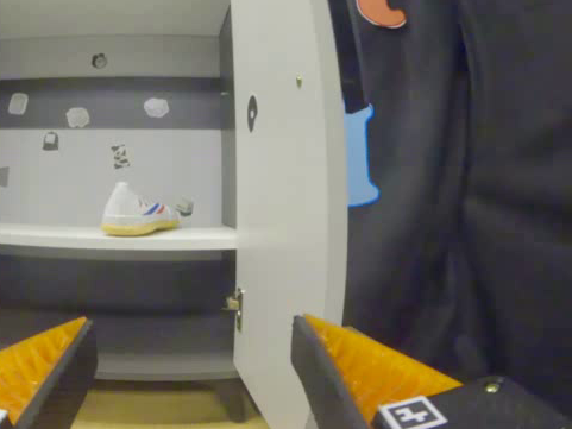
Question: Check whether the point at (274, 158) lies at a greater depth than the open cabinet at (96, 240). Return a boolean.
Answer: false

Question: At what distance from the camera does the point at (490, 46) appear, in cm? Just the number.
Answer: 98.4

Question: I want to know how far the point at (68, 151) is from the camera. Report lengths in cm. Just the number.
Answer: 65.1

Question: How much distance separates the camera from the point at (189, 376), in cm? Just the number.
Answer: 43.5

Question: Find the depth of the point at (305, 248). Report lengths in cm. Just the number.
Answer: 26.0

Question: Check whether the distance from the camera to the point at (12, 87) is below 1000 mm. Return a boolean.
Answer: true

